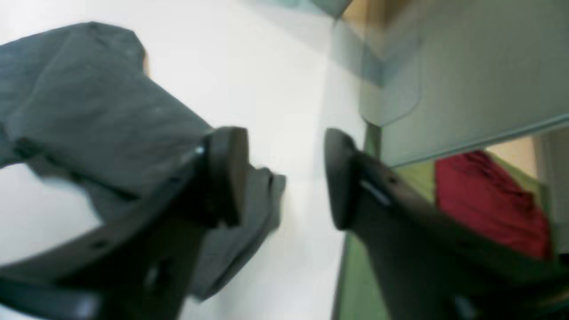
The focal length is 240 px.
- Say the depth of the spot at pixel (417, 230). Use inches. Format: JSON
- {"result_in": 2.4}
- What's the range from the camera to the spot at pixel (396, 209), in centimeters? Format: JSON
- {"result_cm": 6.9}
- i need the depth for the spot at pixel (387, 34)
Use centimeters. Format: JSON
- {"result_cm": 63.0}
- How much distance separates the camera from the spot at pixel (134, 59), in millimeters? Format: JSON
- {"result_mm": 343}
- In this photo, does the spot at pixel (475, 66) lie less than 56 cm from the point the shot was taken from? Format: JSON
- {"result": true}
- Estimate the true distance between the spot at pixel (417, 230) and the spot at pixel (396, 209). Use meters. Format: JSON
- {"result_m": 0.009}
